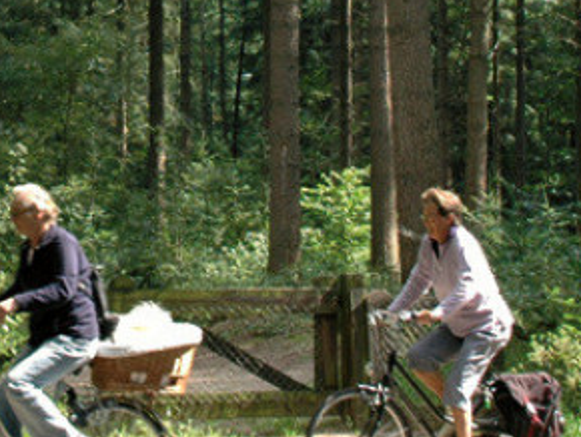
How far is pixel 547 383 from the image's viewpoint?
8.91 m

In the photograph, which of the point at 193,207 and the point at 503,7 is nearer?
the point at 193,207

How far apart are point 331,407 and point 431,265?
1179 millimetres

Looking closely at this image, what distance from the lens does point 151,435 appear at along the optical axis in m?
7.62

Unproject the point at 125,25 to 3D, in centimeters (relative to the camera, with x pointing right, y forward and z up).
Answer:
(-619, 4605, 725)

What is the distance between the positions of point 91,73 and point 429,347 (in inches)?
1133

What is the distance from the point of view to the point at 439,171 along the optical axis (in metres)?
15.1

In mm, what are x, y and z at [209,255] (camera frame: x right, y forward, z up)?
(-1655, 25137, -754)

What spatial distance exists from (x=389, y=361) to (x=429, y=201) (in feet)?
3.77

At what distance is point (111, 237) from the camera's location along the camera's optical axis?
85.6ft

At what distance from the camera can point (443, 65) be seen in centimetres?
3977

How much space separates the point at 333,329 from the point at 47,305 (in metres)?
4.49

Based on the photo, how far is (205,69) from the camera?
70813mm

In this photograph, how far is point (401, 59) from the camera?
14932mm

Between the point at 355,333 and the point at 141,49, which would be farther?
the point at 141,49

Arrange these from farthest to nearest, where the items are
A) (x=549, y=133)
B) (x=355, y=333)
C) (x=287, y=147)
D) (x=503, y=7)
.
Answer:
1. (x=549, y=133)
2. (x=503, y=7)
3. (x=287, y=147)
4. (x=355, y=333)

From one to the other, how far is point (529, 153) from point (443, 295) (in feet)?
152

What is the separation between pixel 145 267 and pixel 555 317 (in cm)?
1203

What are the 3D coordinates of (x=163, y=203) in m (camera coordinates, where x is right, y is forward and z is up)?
(-2.85, 27.61, 0.34)

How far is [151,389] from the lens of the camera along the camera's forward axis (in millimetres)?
8330

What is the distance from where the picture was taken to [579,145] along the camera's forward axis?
34333 mm

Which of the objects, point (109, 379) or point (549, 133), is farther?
point (549, 133)

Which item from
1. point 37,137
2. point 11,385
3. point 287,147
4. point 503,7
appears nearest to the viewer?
point 11,385
